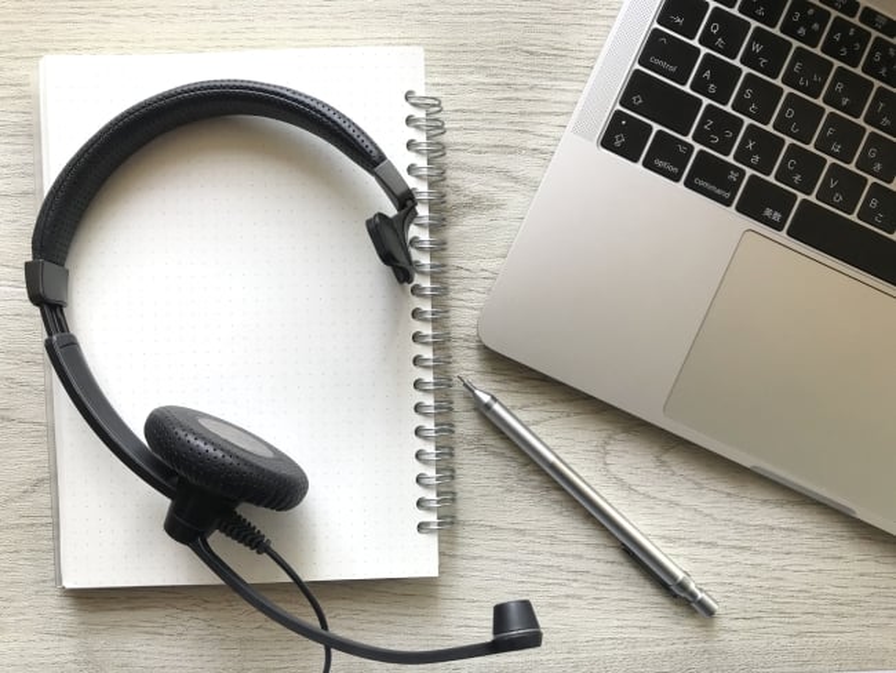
object length the black headset at x=195, y=436: 9 inches
object length the silver pen: 5 inches
object length the spiral notebook: 8 inches
depth to the silver pen: 21 inches
